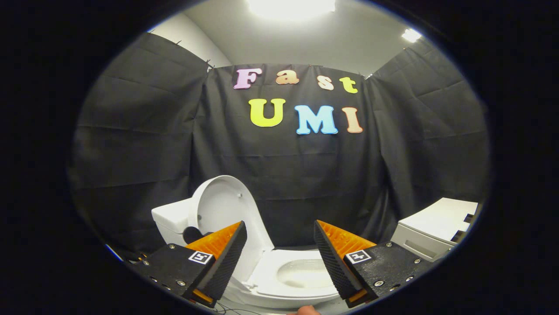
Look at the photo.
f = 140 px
**Question:** camera to the lid @ (222,205) distance pls
[inches] Tell me briefly.
**Answer:** Maybe 15.5 in.

**Question:** Taking 5.8 in as the threshold, is the point at (177,233) beyond it from the camera?
**Answer:** Yes.

**Question:** how far away is the tank @ (173,218) from the camera in this shot
[inches] Tell me briefly.
**Answer:** Depth: 8.3 in.

**Question:** Guess how far the point at (305,98) is from the lens. [inches] Tell me briefly.
**Answer:** About 49.5 in.

**Question:** Which is the closer of the two, the point at (361,99) or the point at (256,193)? Tell me briefly.
**Answer:** Going with the point at (256,193).

